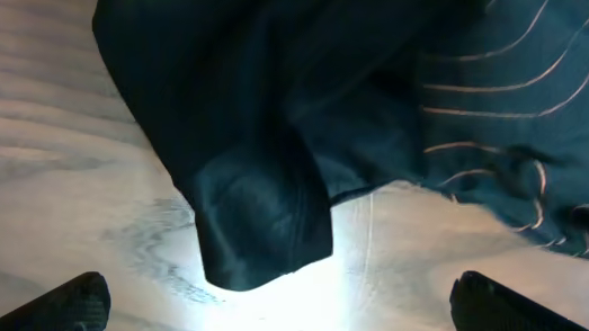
the surface at [395, 30] distance from viewpoint: 4 inches
the surface at [294, 277] distance from viewpoint: 6 inches
the surface at [153, 92] distance from viewpoint: 4 inches
the surface at [26, 97] distance from viewpoint: 5 inches
the surface at [303, 244] distance from viewpoint: 5 inches
the surface at [96, 204] distance from viewpoint: 5 inches
lens-to-surface at [70, 35] distance: 5 inches
